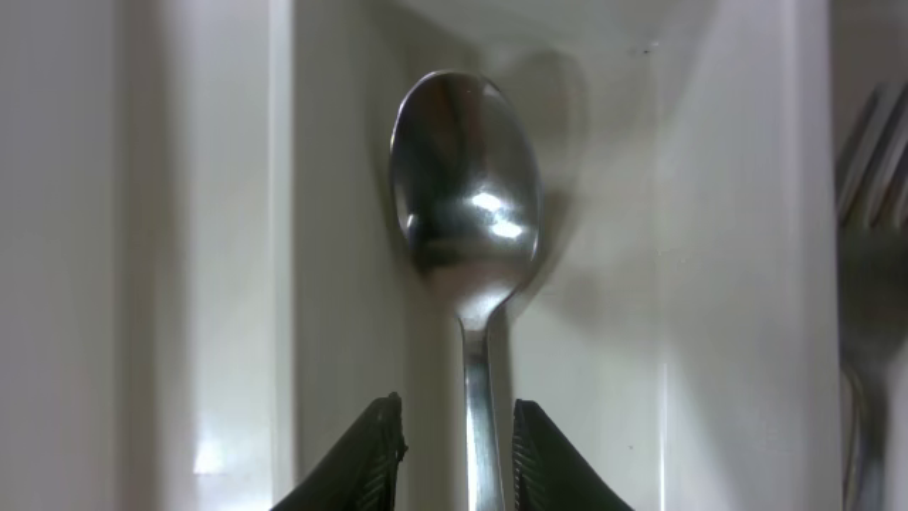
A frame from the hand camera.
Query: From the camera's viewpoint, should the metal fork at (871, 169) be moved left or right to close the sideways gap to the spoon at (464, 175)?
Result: left
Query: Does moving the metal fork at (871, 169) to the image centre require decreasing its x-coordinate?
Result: yes
